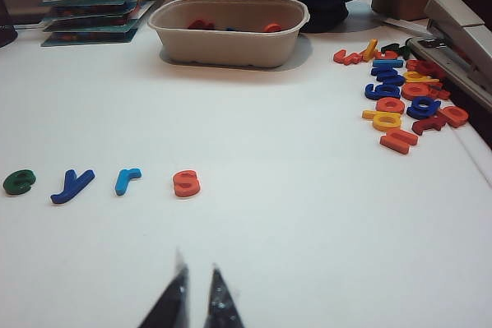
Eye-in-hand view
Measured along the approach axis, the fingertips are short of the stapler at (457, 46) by 31.1 centimeters.
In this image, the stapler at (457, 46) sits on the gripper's right.
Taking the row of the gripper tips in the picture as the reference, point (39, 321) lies below it.
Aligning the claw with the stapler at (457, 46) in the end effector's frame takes 22.9 centimeters to the right and 4.5 centimeters down.
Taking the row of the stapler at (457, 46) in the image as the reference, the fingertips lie below it.
